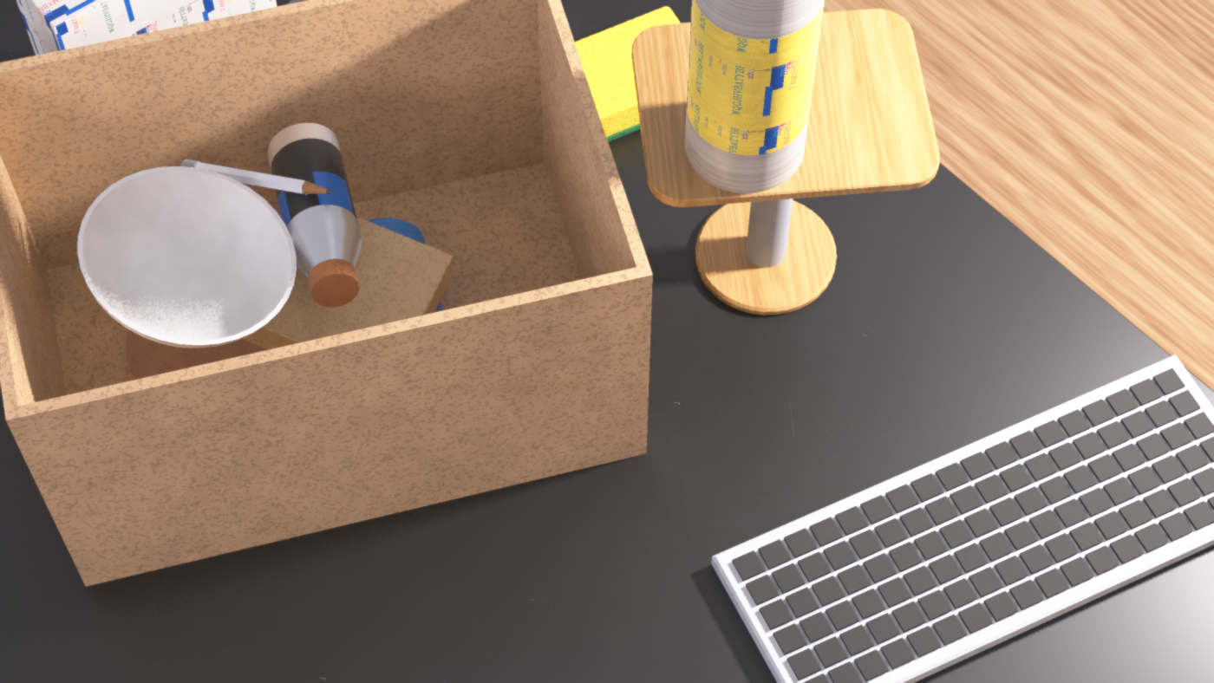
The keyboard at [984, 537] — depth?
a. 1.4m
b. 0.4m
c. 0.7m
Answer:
a
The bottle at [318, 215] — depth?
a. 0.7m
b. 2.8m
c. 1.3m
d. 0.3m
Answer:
c
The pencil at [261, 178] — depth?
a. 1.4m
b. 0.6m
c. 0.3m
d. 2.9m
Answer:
a
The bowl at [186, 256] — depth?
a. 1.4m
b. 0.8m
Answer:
a
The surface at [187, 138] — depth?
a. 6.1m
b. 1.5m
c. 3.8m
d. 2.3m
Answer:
b
